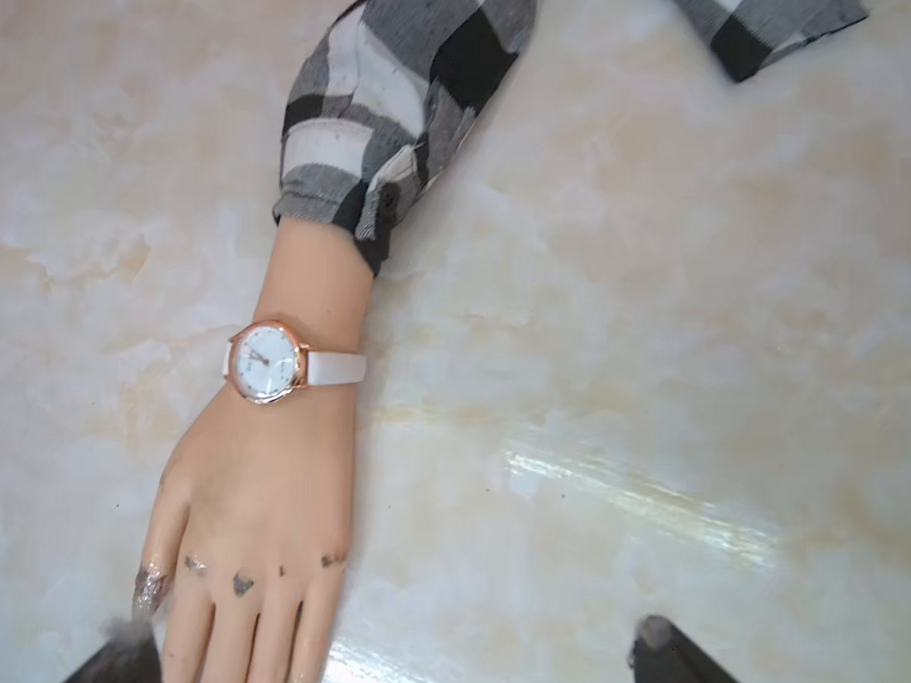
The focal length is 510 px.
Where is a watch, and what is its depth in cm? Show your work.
Position in the image: (273, 363)
Endpoints: (284, 323), (299, 387)
Size in pixels = sqrt((299 - 284)**2 + (387 - 323)**2) = 66 px
True size ~ 2.4 cm
Distance from the camera = focal length * true size / size in pixels = 510 * 2.4 / 66 = 18.5 cm
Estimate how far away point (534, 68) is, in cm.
25.0
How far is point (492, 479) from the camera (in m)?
0.225
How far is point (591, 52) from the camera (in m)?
0.246
